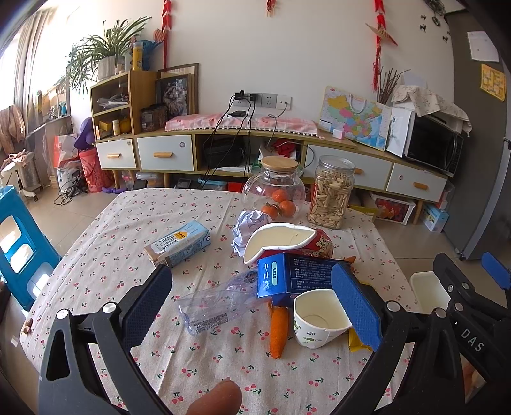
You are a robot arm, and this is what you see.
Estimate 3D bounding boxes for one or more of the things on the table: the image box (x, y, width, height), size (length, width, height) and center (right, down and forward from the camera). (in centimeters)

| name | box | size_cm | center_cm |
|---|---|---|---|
| light blue carton | [145, 220, 65, 48] | [11.3, 5.1, 3.7] | [-13.7, 7.4, 33.1] |

